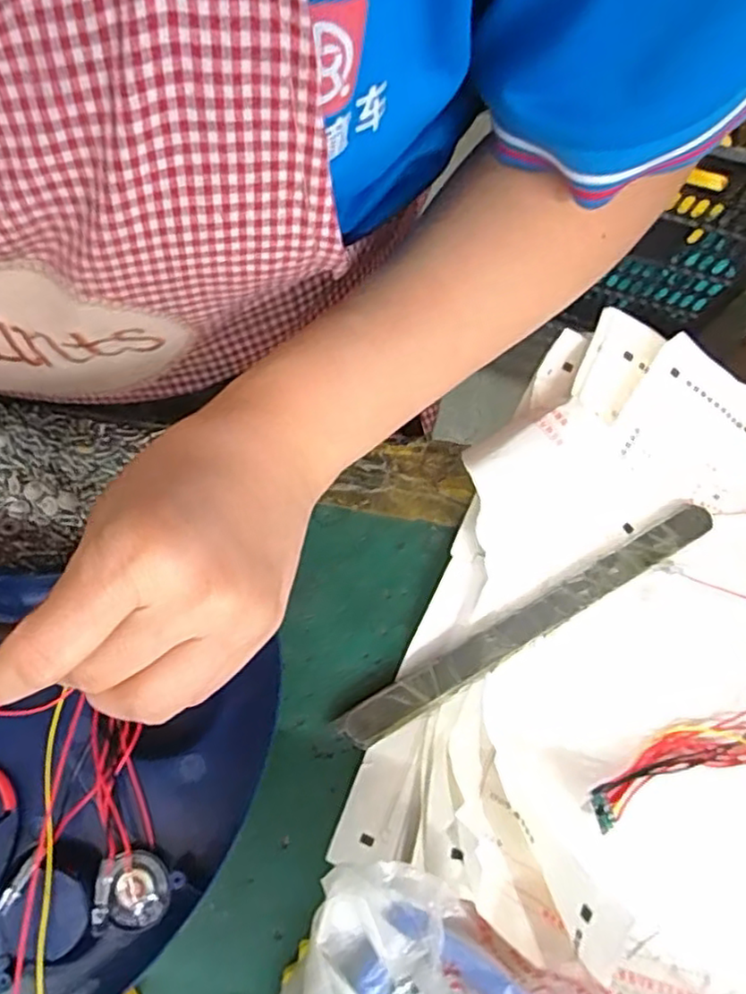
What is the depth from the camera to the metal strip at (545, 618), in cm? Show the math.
Edge pixels: (342, 736), (701, 507)
Real size across the view ≈ 20.0 cm
Size in the image = √((701 - 342)² + (736 - 507)²) = 426 px
Focal length ≈ 660 px
Distance from the camera = focal length · real size / size in the image = 660 · 20.0 / 426 = 31.0 cm
